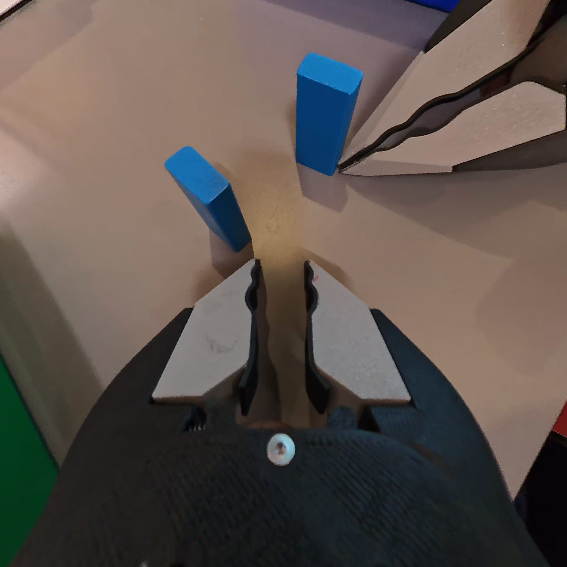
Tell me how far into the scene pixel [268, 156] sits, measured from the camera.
0.174 m

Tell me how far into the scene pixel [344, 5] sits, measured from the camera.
0.203 m

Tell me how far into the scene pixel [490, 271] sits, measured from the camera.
0.153 m

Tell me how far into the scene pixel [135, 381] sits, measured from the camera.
0.067 m

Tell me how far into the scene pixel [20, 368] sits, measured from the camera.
0.146 m

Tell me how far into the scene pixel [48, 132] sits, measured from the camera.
0.182 m

